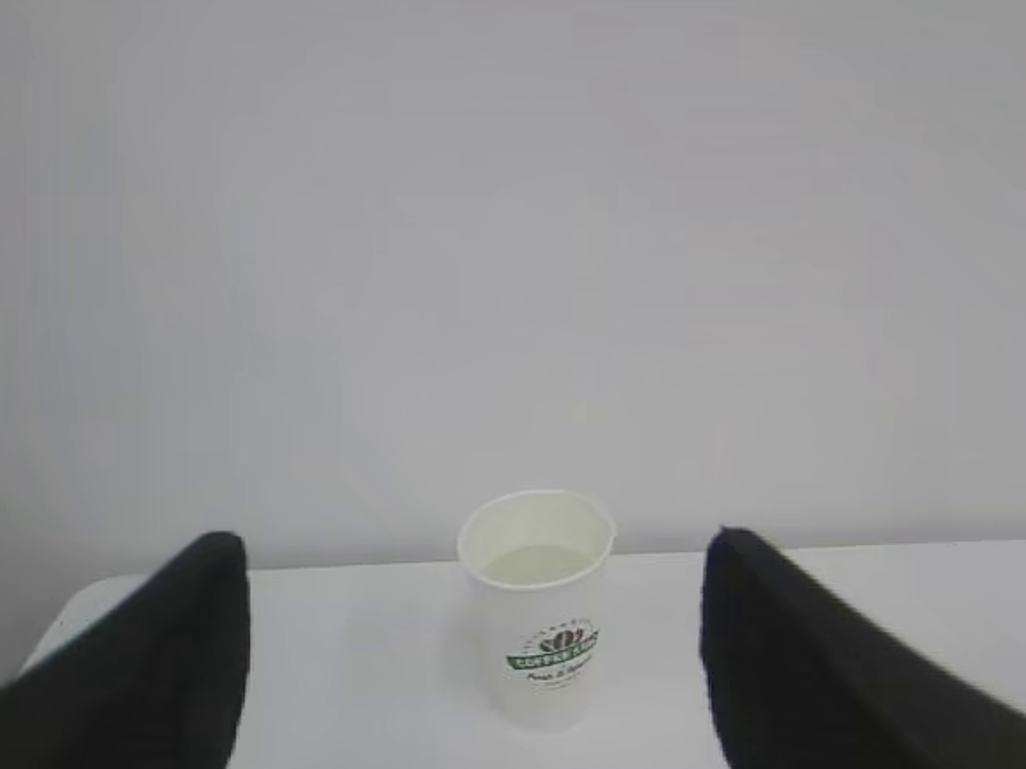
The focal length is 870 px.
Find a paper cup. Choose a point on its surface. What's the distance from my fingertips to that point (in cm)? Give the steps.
Where the fingertips would meet: at (474, 595), depth ≈ 12.0 cm
Paper cup: at (540, 610), depth ≈ 44.3 cm
Forward = object depth - fingertip depth = 44.3 - 12.0 = 32.3 cm
Right of the fingertips ≈ 3.9 cm
Down from the fingertips ≈ 9.2 cm
Distance = √(forward² + right² + down²) = √(32.3² + 3.9² + 9.2²) = 33.8 cm
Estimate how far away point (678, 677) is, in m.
0.520
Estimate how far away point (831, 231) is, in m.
0.539
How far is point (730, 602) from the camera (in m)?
0.108
